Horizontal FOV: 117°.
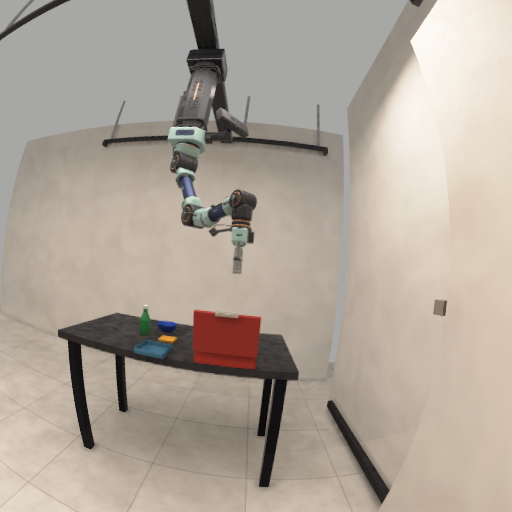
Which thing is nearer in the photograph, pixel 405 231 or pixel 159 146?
pixel 405 231

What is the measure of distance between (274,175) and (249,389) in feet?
6.859

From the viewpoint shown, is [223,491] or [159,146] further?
[159,146]

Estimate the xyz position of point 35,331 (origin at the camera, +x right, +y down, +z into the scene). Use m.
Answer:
(-2.833, 0.970, 2.238)

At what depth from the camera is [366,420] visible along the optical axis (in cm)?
115.3

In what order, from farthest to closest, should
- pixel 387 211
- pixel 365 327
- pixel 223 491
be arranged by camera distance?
1. pixel 365 327
2. pixel 387 211
3. pixel 223 491

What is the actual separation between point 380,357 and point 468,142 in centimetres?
113.5

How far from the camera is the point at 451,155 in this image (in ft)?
1.868

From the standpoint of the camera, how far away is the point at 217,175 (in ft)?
8.035

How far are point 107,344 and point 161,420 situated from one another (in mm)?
898

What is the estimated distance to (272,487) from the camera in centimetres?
88.0

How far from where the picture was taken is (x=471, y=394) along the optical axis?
39.7 centimetres

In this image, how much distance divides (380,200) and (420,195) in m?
0.429

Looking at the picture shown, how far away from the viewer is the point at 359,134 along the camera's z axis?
173.3 cm

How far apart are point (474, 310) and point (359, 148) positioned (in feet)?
5.371

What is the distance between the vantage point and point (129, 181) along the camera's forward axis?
7.997 ft

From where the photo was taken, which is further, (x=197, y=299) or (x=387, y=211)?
(x=197, y=299)

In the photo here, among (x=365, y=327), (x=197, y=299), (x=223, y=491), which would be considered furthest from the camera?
(x=197, y=299)

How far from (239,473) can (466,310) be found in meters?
1.294

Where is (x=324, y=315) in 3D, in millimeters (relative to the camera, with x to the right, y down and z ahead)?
(679, 590, 2378)

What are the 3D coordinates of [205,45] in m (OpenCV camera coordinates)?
(-0.305, -1.272, 1.120)

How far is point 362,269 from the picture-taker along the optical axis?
1611mm

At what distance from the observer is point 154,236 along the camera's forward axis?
2.405 m
